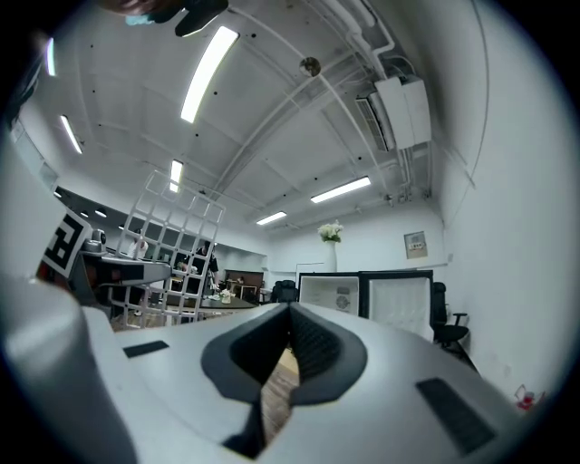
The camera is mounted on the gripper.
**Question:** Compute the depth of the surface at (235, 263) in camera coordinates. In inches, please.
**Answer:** 219.8 inches.

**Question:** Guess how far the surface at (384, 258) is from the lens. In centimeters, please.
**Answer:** 280.1 centimeters.

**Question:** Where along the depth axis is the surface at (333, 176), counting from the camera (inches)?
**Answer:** 113.8 inches.

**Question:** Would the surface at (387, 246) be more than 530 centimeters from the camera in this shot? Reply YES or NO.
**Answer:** NO.

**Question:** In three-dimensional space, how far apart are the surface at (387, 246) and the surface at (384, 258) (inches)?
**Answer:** 12.2 inches.

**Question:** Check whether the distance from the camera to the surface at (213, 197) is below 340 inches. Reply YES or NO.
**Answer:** YES.

